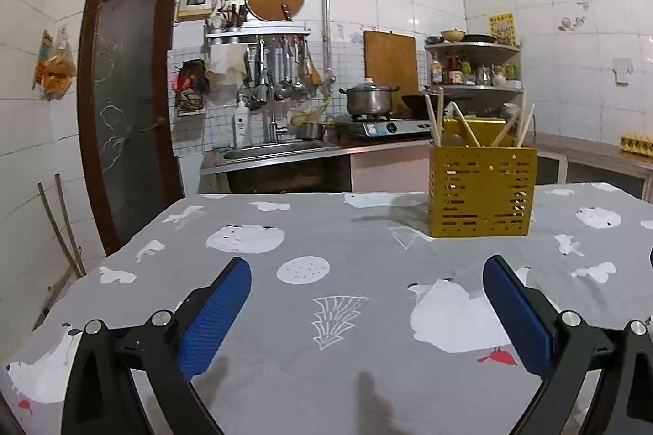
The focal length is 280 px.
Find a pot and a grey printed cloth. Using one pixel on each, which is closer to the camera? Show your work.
Pot: pixel (366, 99), depth ≈ 140.8 cm
Grey printed cloth: pixel (369, 358), depth ≈ 18.8 cm
Depths: 18.8 < 140.8
Closer: grey printed cloth
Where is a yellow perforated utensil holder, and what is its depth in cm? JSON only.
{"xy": [480, 189], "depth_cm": 36.5}
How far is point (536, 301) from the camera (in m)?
0.07
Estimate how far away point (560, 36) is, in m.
1.45
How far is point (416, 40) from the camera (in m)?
1.92
